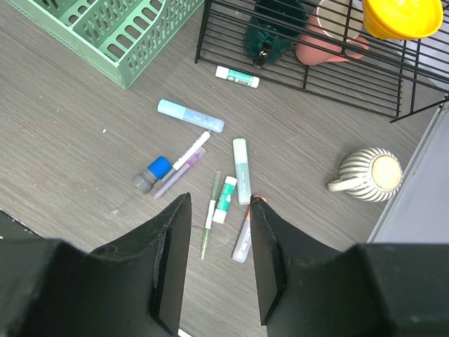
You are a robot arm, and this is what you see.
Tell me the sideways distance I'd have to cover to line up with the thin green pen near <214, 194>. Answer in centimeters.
Left: 1.8 centimeters
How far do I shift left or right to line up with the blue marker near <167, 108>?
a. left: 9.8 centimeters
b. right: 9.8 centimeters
a. left: 9.8 centimeters
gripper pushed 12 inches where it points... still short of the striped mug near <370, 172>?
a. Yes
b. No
b. No
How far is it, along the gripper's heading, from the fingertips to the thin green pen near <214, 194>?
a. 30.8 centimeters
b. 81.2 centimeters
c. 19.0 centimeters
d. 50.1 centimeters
c. 19.0 centimeters
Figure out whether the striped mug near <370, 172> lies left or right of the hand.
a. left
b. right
b. right
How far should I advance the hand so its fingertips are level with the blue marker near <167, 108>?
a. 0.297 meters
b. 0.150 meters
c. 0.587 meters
a. 0.297 meters
